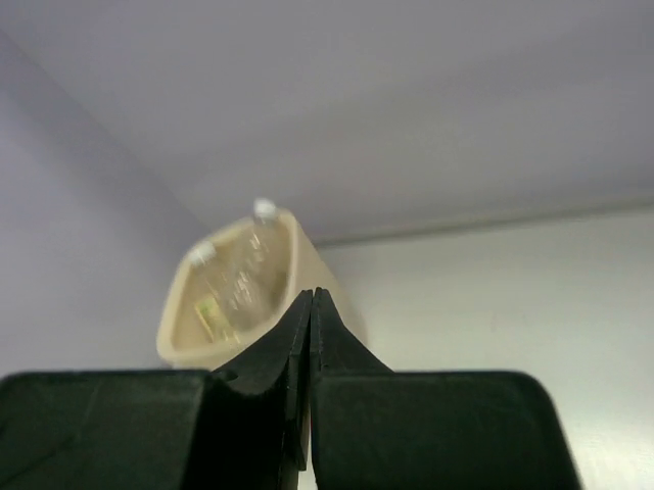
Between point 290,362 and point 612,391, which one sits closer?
point 290,362

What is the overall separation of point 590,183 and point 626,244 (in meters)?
0.108

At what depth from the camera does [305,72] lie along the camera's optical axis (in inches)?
23.86

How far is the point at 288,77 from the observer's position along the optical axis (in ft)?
2.035

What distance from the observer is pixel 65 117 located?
0.719m

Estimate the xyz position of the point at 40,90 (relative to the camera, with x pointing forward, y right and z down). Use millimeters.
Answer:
(687, -497, -271)

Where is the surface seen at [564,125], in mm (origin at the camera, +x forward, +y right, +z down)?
(560, 330, -172)

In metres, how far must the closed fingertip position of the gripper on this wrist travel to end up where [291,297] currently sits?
0.292

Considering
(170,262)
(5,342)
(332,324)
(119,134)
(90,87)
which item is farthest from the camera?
(170,262)

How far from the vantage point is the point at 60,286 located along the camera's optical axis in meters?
0.694

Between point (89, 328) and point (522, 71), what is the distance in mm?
813

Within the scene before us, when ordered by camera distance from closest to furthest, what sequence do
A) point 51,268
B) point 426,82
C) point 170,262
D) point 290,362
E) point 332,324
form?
point 290,362 → point 332,324 → point 426,82 → point 51,268 → point 170,262

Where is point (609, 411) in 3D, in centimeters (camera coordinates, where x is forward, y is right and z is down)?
(46.6, 32.7, 19.2)

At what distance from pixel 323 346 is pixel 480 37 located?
53.2 cm

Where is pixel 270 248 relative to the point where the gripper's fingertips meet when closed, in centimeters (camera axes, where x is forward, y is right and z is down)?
(45.3, -8.2, -1.8)

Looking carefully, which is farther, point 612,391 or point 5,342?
point 5,342

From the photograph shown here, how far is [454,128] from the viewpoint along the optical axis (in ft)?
2.011

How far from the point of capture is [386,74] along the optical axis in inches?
22.54

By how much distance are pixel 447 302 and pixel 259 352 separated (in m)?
0.603

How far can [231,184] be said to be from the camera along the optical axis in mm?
870

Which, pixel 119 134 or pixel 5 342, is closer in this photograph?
pixel 5 342

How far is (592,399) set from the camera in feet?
1.577

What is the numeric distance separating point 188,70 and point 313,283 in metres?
0.433

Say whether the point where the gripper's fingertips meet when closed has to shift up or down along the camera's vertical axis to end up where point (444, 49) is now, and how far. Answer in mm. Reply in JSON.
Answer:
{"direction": "up", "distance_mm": 279}

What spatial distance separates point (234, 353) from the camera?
450mm

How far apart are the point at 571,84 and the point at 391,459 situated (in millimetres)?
617

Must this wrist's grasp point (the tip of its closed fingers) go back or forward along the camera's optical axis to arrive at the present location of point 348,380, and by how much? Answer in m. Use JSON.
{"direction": "back", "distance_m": 0.115}
